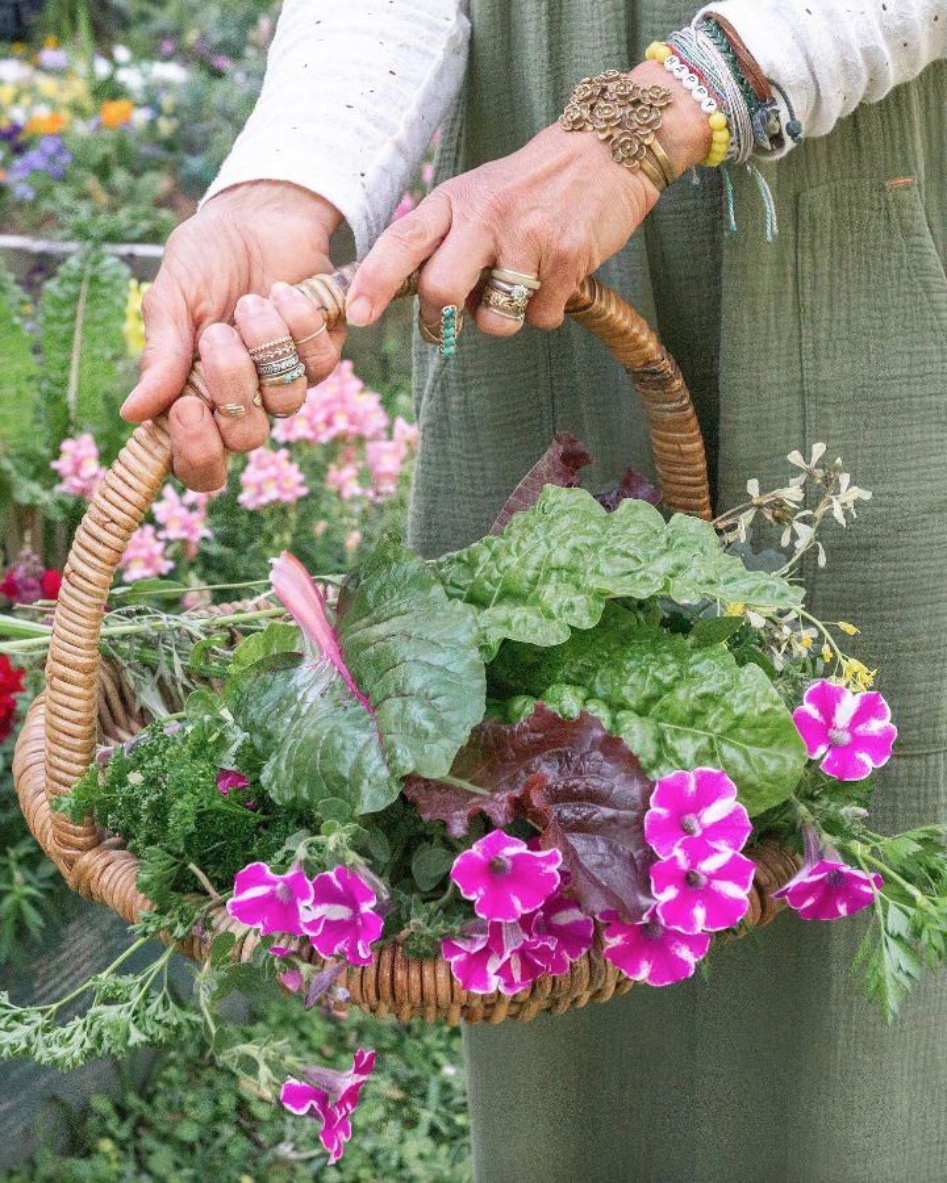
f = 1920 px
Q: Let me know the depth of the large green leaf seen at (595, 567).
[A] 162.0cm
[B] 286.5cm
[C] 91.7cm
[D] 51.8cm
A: C
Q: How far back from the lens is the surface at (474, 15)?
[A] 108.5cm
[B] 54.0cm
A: A
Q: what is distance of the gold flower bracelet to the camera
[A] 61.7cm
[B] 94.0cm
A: B
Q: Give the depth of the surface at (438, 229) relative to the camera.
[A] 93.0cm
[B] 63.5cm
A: A
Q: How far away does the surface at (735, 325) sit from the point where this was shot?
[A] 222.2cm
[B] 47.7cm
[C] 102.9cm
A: C
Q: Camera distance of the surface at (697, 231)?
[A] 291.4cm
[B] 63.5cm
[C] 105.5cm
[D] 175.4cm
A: C
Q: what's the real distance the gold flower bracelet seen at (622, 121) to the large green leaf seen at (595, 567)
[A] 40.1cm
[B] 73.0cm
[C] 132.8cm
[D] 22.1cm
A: D
